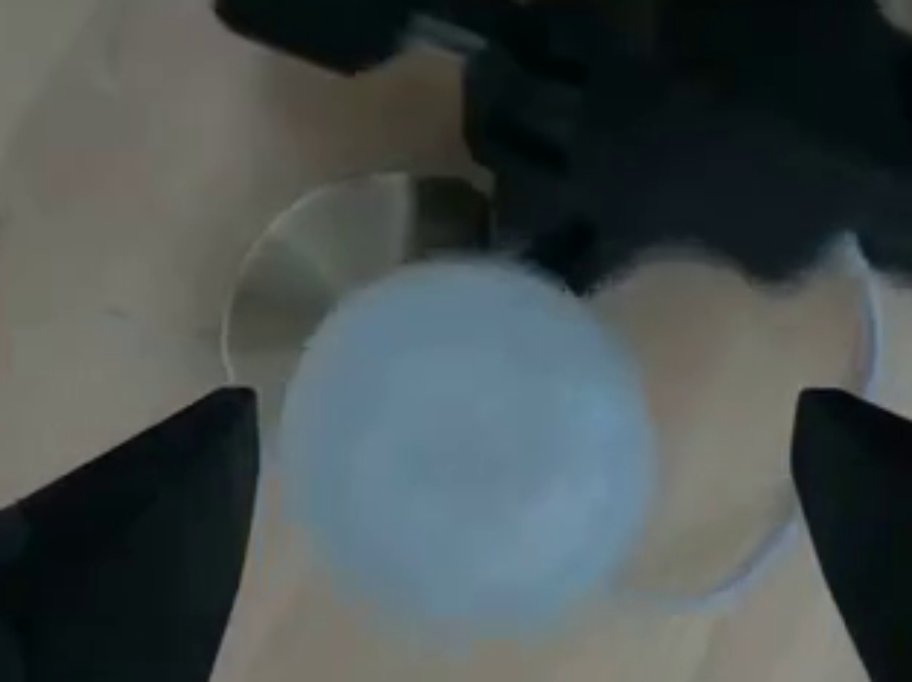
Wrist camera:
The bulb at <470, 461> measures 5.9 cm across.
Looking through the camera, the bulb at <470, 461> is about 14.4 cm away.
